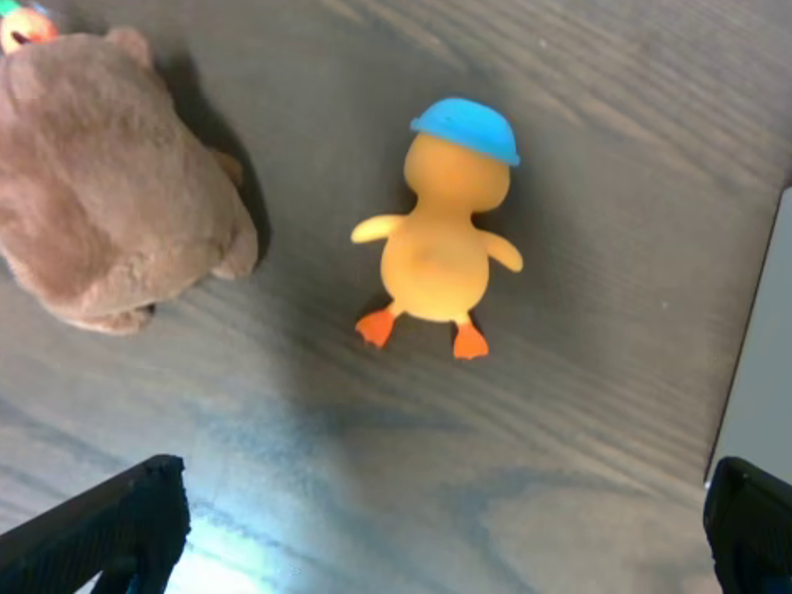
**Does the distance from the fingertips to the brown plush, in a straight line, come to at most 300 millimeters? Write 1 for yes and 0 for no.**
1

**The brown plush doesn't move. Which way, right or left, does the blue cap at (456,119) need to travel in the image to reach it?**
left

**With respect to the image's vertical axis, is the blue cap at (456,119) displaced down or up from the brown plush?**
up

**fingertips past the blue cap at (456,119) after moving the gripper 120 millimeters forward? Write 1 for yes and 0 for no.**
0

